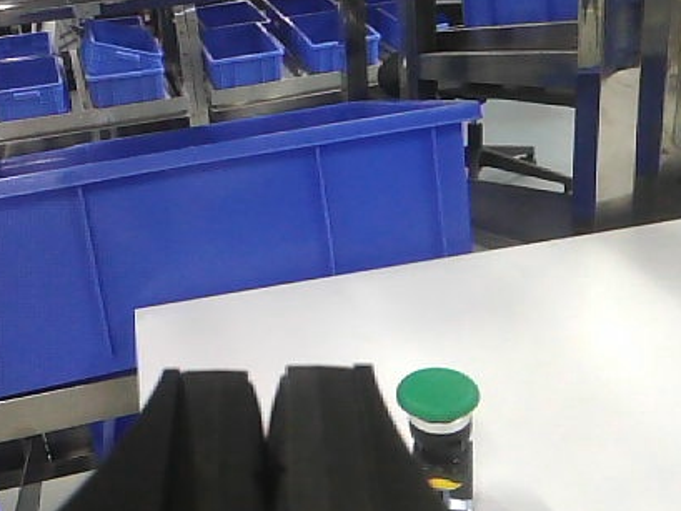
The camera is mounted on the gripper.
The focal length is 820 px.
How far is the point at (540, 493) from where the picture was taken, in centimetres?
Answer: 42.0 cm
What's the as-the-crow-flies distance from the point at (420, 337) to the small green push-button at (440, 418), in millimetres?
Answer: 202 mm
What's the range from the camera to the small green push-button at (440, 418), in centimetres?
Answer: 36.9 cm
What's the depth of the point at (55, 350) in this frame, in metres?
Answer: 0.629 m
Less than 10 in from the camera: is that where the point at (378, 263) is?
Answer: no
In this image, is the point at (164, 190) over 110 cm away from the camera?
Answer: no
